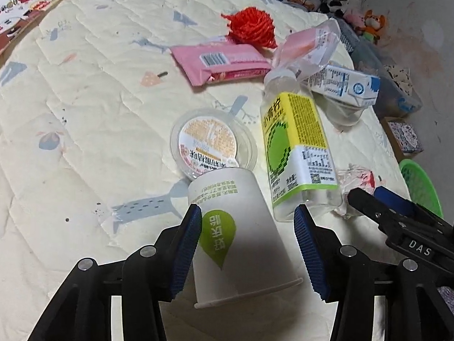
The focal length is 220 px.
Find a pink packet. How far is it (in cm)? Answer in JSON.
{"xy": [219, 62], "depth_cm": 23.3}
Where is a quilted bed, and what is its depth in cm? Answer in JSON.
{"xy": [67, 125], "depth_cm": 15.6}
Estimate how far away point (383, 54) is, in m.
1.030
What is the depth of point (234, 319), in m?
0.135
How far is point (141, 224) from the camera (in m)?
0.148
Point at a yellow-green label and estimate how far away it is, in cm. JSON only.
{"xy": [294, 146], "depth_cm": 17.4}
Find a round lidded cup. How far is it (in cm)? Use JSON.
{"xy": [211, 143], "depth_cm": 17.9}
